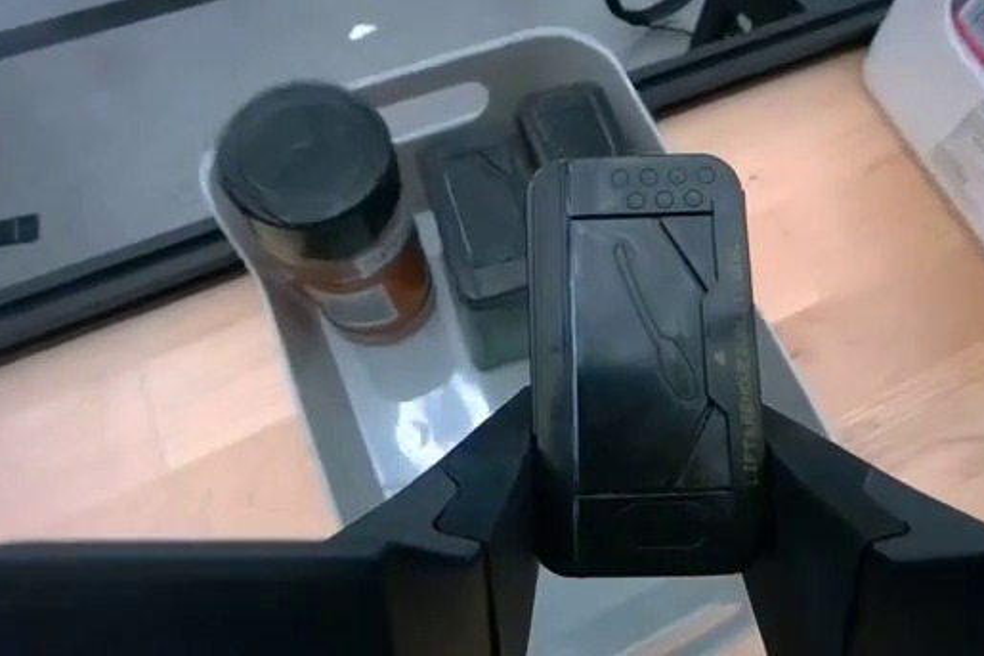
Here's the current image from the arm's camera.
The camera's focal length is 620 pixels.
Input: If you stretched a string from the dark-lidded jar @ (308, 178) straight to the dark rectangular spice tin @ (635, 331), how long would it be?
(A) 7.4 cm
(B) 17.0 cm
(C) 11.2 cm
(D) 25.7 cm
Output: C
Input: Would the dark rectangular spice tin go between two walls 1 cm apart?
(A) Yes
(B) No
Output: B
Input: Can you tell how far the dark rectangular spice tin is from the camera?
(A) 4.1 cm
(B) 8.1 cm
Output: B
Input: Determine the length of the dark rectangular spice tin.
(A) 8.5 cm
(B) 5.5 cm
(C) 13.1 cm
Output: B
